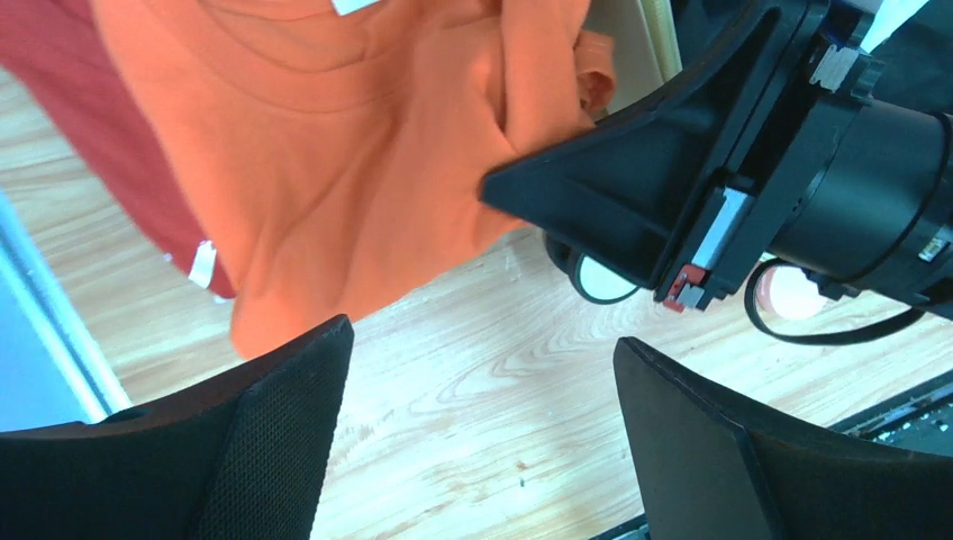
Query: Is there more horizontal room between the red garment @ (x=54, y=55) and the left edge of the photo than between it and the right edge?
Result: no
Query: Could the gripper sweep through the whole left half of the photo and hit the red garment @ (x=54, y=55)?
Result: yes
